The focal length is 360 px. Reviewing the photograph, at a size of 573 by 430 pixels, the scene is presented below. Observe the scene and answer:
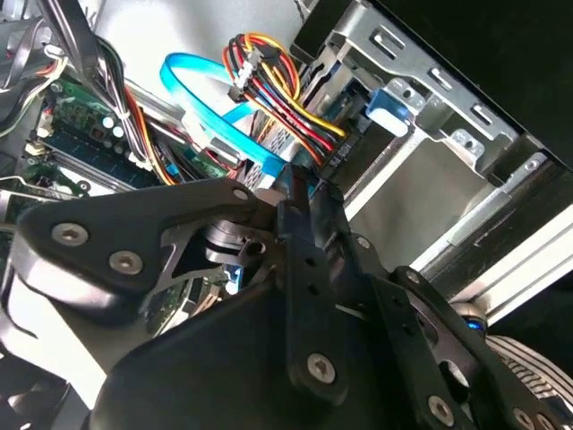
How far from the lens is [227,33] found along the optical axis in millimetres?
265

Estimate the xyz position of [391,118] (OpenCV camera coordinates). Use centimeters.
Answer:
(4.0, -3.6, 13.4)

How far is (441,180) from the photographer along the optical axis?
0.206 meters

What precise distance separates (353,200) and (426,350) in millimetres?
90

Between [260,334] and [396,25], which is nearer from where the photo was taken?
[260,334]

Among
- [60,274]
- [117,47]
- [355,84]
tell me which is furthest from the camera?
[117,47]

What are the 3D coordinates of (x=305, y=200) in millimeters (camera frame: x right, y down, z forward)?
(7, -5, 125)

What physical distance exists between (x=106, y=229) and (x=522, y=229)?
157 mm

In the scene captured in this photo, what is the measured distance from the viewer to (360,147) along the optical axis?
0.492ft

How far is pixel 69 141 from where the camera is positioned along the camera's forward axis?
10.68 inches

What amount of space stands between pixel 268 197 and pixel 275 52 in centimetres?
6.2

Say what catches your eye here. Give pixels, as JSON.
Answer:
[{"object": "light blue SATA cable", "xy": [210, 107]}]

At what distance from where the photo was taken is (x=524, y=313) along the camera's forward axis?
2.223ft

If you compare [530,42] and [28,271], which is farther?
[530,42]

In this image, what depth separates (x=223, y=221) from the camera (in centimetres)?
10.2

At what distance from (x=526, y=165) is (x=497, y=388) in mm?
95

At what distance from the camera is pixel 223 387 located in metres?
0.060

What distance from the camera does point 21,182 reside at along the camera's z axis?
28.8cm
